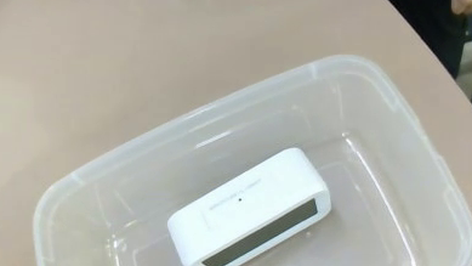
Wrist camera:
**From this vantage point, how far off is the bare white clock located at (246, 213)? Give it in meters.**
0.35

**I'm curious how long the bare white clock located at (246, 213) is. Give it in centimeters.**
13

